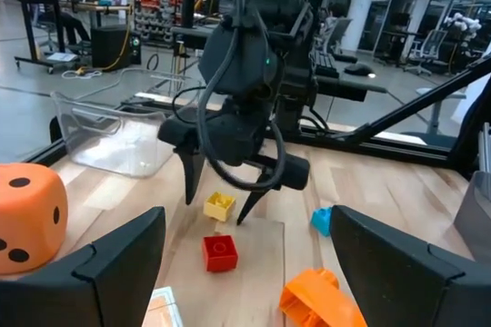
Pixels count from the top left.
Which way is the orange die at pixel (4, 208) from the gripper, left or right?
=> left
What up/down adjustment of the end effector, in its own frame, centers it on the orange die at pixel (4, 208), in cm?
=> 6.3 cm down
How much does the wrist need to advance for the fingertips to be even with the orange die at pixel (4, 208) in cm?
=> 12.3 cm
